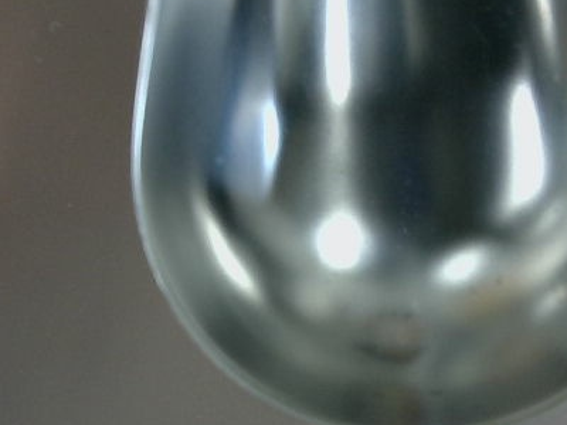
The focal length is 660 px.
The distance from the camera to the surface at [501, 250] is 11.1 cm.
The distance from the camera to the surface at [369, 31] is 12.8 cm.
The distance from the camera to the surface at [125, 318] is 41.2 cm.
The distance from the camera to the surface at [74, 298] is 40.7 cm.
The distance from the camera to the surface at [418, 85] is 12.6 cm.
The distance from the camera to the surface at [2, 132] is 37.0 cm.
